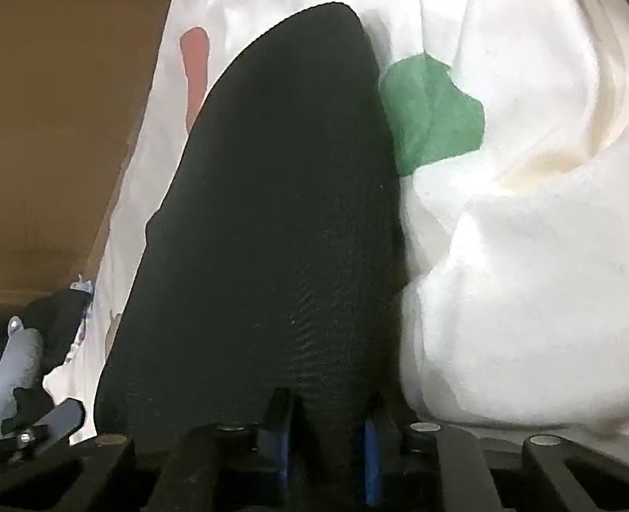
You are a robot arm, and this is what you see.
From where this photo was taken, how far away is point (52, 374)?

~71.1cm

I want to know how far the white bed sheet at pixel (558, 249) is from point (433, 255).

~3.9cm

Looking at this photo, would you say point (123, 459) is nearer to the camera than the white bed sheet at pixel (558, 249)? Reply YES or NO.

YES

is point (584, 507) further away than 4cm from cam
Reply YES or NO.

YES

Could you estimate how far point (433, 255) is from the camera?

~14.4cm

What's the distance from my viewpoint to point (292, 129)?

~16.5cm

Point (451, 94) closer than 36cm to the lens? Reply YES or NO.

YES

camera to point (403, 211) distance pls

~14.8cm

